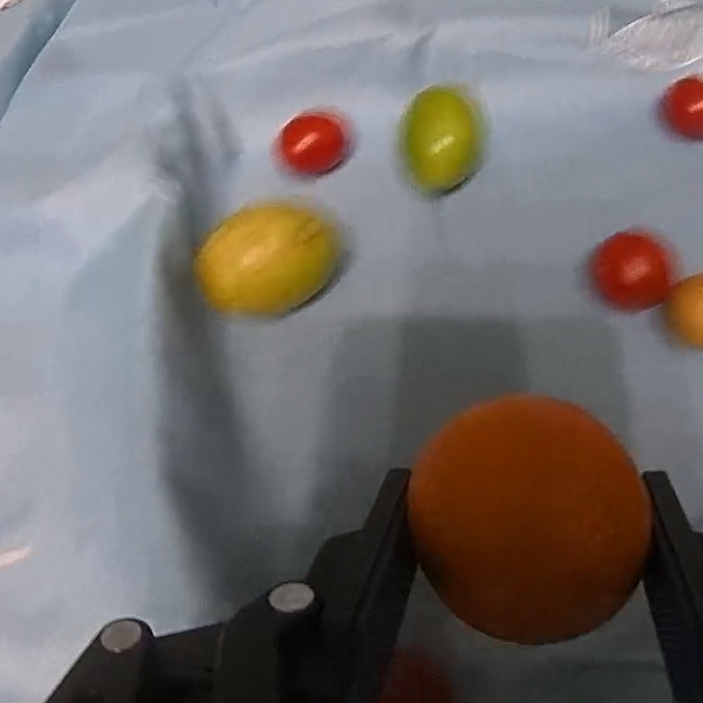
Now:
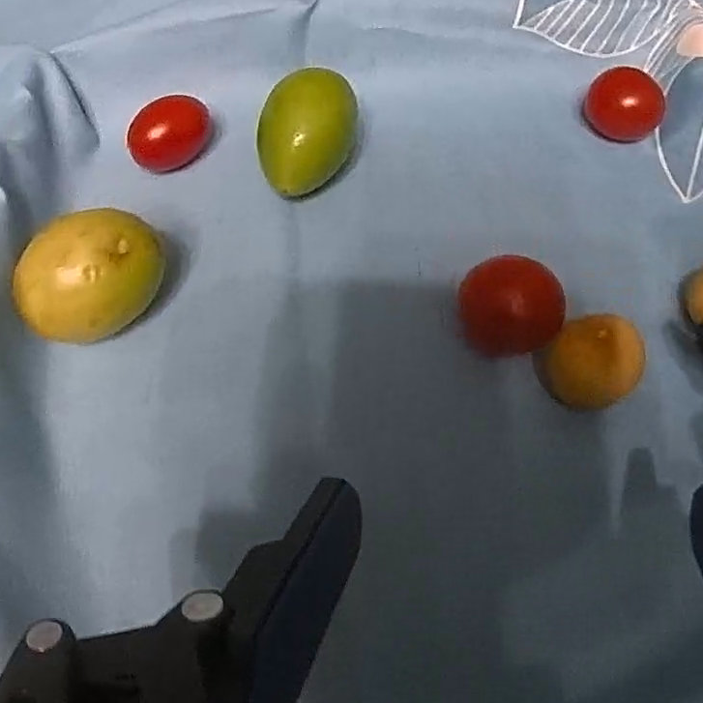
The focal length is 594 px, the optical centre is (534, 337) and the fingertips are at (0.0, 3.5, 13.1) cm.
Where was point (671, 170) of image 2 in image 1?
out of view
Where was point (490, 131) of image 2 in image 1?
[590, 136]
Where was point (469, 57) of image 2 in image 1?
[563, 74]
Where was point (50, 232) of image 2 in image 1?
[233, 222]
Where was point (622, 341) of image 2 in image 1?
out of view
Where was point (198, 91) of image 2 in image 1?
[338, 106]
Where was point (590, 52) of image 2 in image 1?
[662, 64]
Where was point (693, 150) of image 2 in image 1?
out of view
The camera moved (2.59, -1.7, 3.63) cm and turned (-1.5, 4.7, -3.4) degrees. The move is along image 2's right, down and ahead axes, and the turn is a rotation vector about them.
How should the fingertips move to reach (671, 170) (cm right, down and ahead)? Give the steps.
Match in image 1: out of view, so can't triangulate
Estimated depth ≈ 23.1 cm
Right of the camera ≈ 5.6 cm
Down from the camera ≈ -6.8 cm
Offset = (right, down, depth) - fingertips = (5.6, -6.8, 23.1) - (0.0, 3.5, 13.1) = (5.6, -10.3, 10.0) cm
Between the fingers? no
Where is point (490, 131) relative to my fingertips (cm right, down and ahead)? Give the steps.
Match in image 1: (590, 136)
Lens distortion: too large to triangulate
Estimated depth ≈ 21.4 cm
Right of the camera ≈ -1.7 cm
Down from the camera ≈ -7.7 cm
Offset = (right, down, depth) - fingertips = (-1.7, -7.7, 21.4) - (0.0, 3.5, 13.1) = (-1.7, -11.2, 8.3) cm
Between the fingers? no
